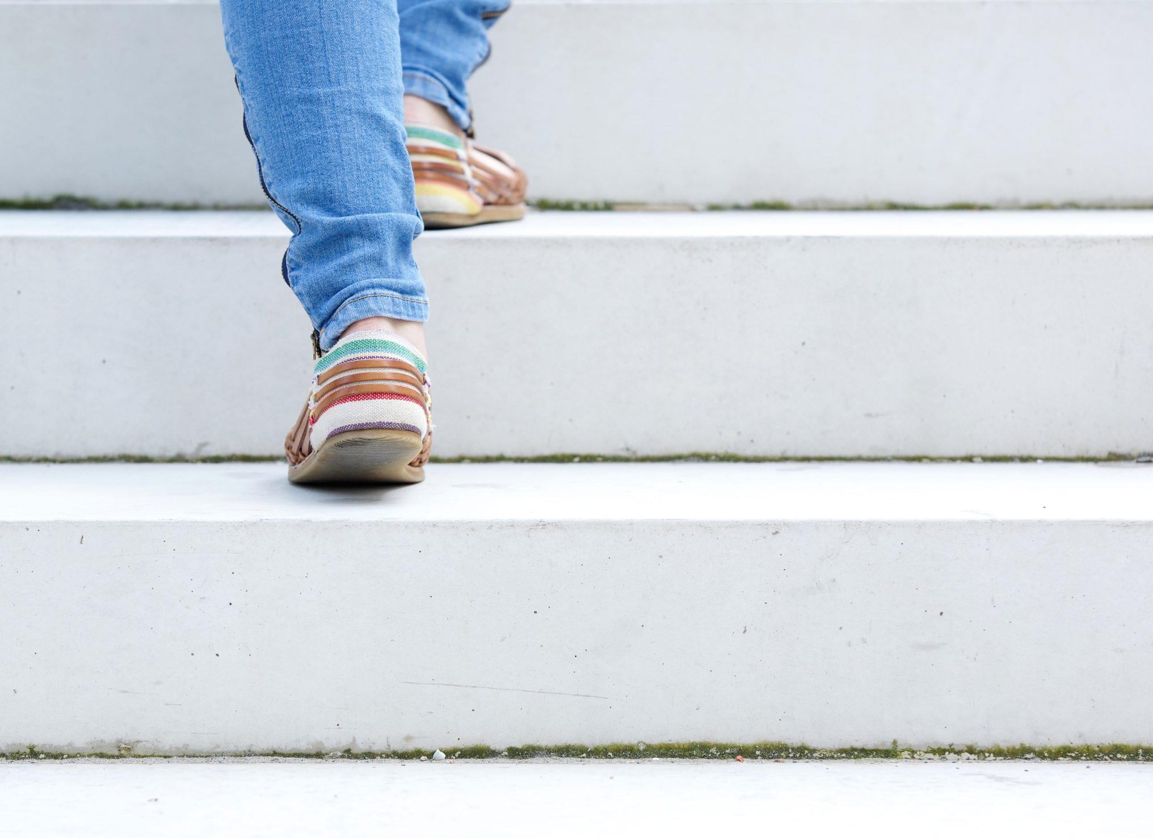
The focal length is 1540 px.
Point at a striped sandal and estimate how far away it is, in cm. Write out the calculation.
Position in the image: (365, 414)
Edge pixels: (325, 481), (406, 340)
Size in pixels = √((406 − 325)² + (481 − 340)²) = 163 px
True size ≈ 11.2 cm
Distance from the camera = focal length × true size ÷ size in pixels = 1540 × 11.2 ÷ 163 = 105.8 cm
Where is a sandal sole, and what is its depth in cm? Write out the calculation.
Position in the image: (362, 459)
Edge pixels: (289, 468), (420, 451)
Size in pixels = √((420 − 289)² + (468 − 451)²) = 132 px
True size ≈ 9.4 cm
Distance from the camera = focal length × true size ÷ size in pixels = 1540 × 9.4 ÷ 132 = 109.7 cm
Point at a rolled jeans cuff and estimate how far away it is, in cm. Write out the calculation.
Position in the image: (371, 310)
Edge pixels: (320, 329), (426, 300)
Size in pixels = √((426 − 320)² + (329 − 300)²) = 110 px
True size ≈ 7.6 cm
Distance from the camera = focal length × true size ÷ size in pixels = 1540 × 7.6 ÷ 110 = 106.4 cm
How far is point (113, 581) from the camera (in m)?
1.043
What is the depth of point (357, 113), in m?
1.037
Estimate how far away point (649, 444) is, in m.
1.280
